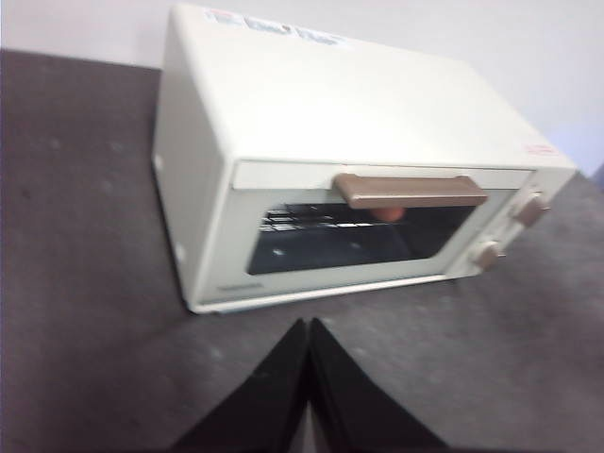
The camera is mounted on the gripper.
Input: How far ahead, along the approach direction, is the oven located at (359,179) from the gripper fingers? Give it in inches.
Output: 7.8 inches
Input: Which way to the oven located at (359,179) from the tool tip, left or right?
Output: right
